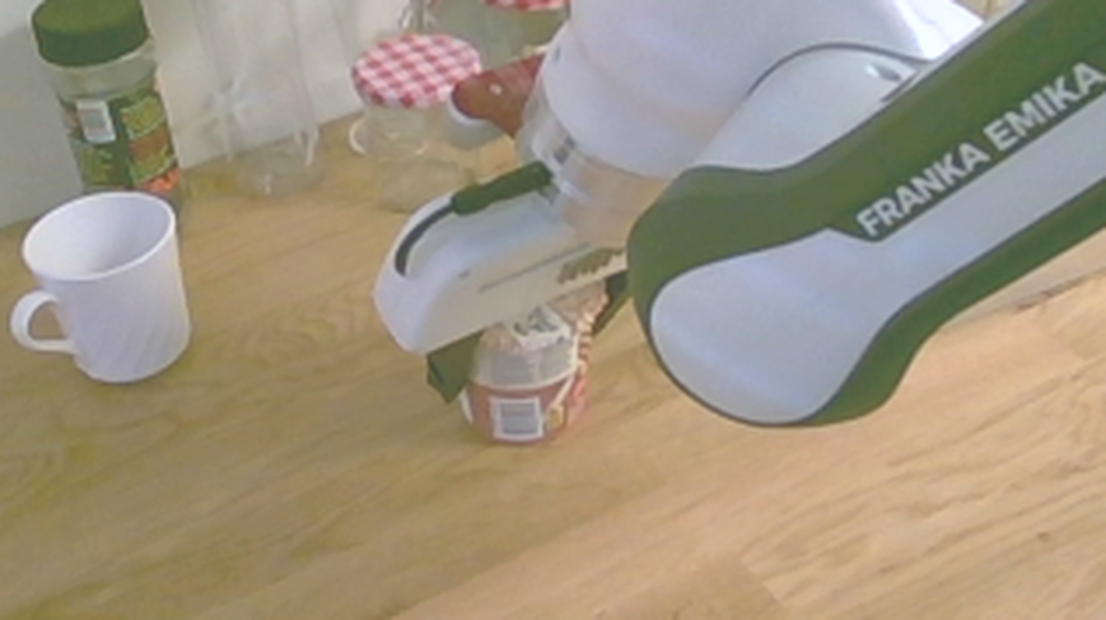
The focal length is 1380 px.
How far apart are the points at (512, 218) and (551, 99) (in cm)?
5.6
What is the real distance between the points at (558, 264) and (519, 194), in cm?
6.2
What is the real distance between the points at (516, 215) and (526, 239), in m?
0.01
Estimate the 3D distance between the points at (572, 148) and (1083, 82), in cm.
23.8
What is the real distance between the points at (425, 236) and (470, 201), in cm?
2.3
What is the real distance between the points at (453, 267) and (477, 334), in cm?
9.7
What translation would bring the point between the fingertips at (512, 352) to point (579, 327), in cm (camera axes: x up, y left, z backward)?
1.3, -3.6, -1.4
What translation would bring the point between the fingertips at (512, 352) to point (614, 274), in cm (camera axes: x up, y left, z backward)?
4.2, -5.3, 3.3
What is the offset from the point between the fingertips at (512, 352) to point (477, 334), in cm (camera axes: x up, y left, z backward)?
1.4, 1.5, 8.6
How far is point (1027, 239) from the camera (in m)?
0.37
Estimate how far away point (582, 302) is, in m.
0.74
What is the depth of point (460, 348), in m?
0.66
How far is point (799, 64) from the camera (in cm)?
48.4
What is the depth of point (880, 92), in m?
0.46
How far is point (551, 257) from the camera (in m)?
0.61
